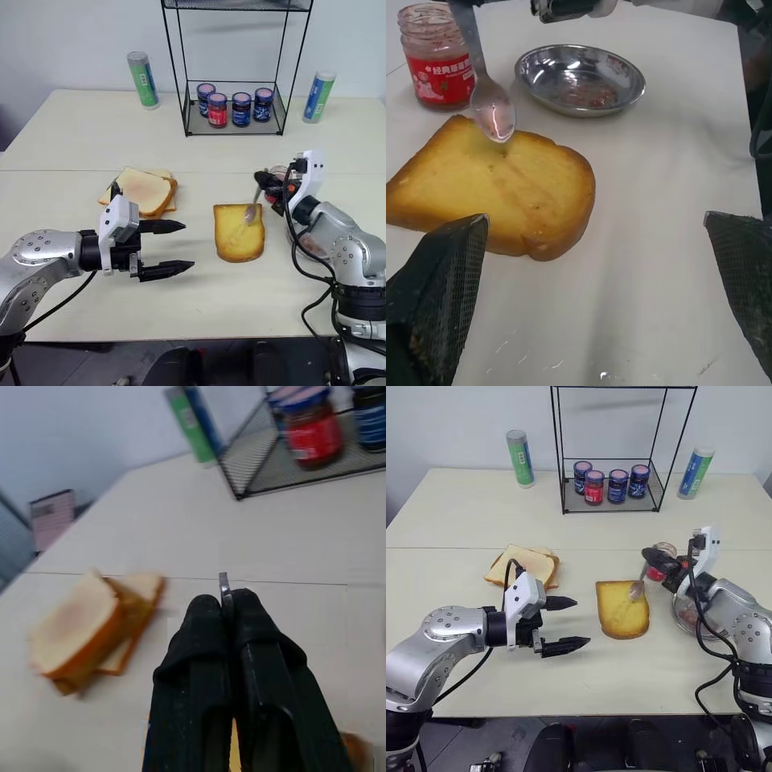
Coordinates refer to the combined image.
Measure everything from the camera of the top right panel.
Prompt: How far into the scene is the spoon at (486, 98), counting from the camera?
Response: 23.4 cm

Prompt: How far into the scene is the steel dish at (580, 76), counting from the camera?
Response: 37.6 cm

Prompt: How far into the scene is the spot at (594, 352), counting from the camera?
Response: 17.8 cm

